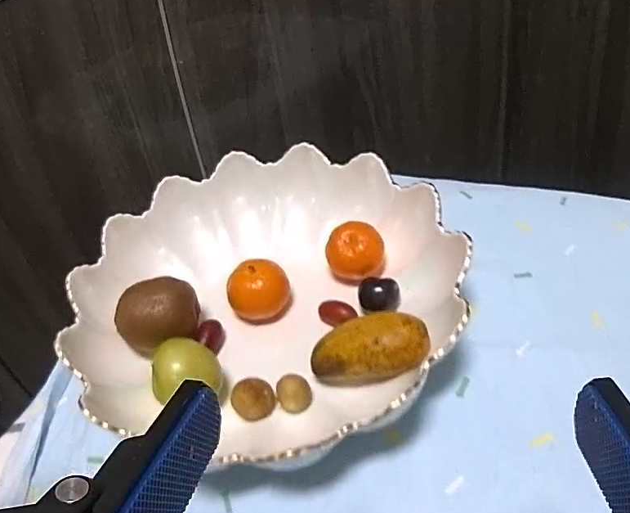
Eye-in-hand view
Is the point at <33, 56> in excess of 18 cm from the lens?
Answer: Yes
Less than 10 cm from the camera: is that where the point at <419, 506> is?
Answer: No
If you measured from the camera, how much farther would the point at <522, 142> be than the point at <578, 352>, in centimeters?
Answer: 37.3
Let me know whether the point at <362, 488> is farther from the camera than 20 cm.
Answer: Yes
I'd like the distance from the camera to the point at <617, 123>. Measure in centimeters.
Answer: 49.2
I want to know how far the point at <379, 191> is from the camera. Measure in centimeters.
Answer: 40.0
Can you measure the point at <379, 191> to the point at <33, 56>, in centimeters?
Answer: 39.5
